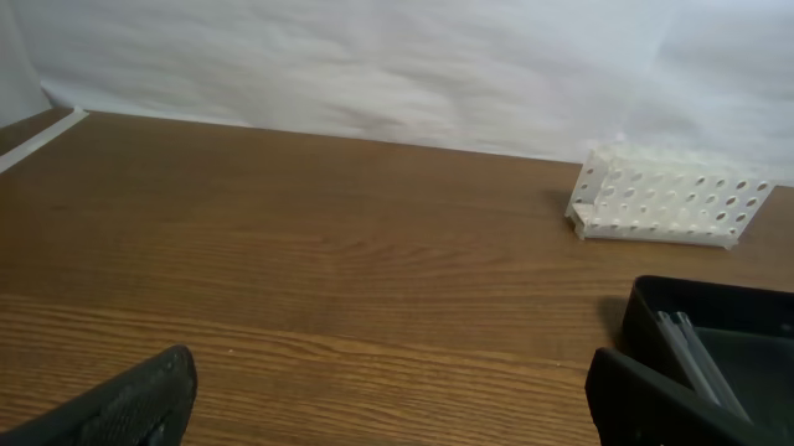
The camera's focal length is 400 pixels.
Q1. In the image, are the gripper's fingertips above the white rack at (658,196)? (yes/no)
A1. No

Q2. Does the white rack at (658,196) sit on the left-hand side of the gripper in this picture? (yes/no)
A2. No

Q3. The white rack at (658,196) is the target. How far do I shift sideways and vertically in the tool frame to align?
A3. 11.0 inches right, 3.5 inches down

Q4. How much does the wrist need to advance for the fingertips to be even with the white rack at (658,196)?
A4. About 13.1 inches

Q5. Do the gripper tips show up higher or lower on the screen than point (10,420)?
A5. Higher

